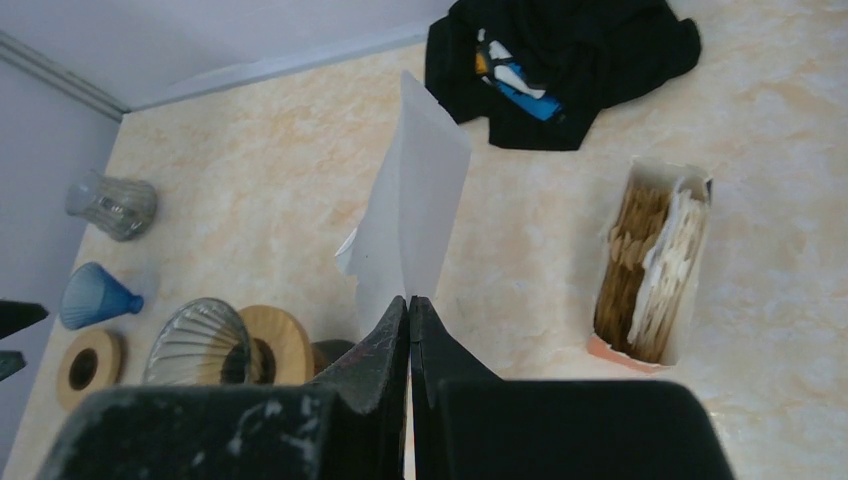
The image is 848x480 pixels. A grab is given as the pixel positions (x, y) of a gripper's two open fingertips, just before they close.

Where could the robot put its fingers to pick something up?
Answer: [[589, 257], [714, 282]]

